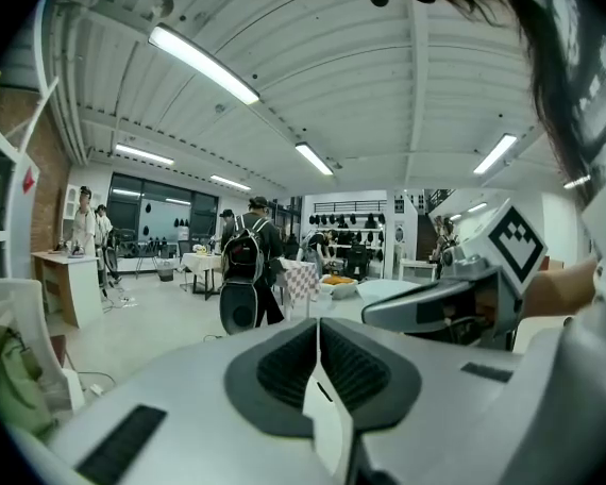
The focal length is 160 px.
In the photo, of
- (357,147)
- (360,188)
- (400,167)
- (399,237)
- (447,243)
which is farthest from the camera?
(399,237)

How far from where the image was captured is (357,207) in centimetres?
494.7

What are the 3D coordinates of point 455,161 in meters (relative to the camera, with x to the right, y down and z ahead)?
(2.941, -1.611, 2.134)

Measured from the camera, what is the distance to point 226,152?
2983mm

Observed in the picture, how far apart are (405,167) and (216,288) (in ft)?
15.25

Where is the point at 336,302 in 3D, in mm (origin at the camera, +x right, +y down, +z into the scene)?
(544, 999, 2518)

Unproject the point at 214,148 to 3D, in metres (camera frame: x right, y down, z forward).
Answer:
(-1.830, -1.896, 2.798)

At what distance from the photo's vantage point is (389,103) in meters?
1.45

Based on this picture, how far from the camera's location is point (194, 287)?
8.429 ft

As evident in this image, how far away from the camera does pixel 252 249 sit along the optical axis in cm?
122.9

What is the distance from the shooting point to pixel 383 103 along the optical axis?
4.845 feet

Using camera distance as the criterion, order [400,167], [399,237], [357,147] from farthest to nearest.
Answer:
1. [399,237]
2. [400,167]
3. [357,147]

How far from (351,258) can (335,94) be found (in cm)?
282.8

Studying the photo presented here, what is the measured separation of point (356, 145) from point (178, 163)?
3.99 m

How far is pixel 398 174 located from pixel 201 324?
4.70 m

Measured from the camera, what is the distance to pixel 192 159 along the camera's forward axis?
2848 millimetres

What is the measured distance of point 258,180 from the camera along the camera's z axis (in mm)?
4381

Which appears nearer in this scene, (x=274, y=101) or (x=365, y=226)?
(x=274, y=101)

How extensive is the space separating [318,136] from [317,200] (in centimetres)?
306.6

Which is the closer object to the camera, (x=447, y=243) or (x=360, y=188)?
(x=447, y=243)

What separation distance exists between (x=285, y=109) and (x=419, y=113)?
1709 millimetres

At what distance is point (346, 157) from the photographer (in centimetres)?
292.3
